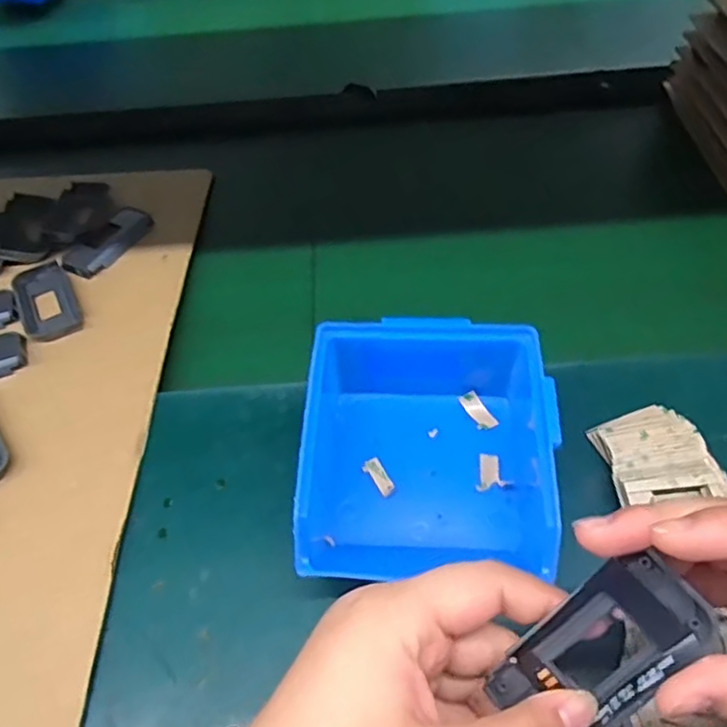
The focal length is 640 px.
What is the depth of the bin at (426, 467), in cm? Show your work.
Edge pixels: (300, 442), (562, 442)
True size ≈ 14.2 cm
Apparent size = 562 - 300 = 262 px
Distance from the camera = focal length * true size / apparent size = 640 * 14.2 / 262 = 34.7 cm
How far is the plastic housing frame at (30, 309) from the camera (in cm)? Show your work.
Edge pixels: (33, 268), (60, 338)
True size ≈ 5.4 cm
Apparent size = sqrt((60 - 33)^2 + (338 - 268)^2) = 75 px
Distance from the camera = focal length * true size / apparent size = 640 * 5.4 / 75 = 46.1 cm
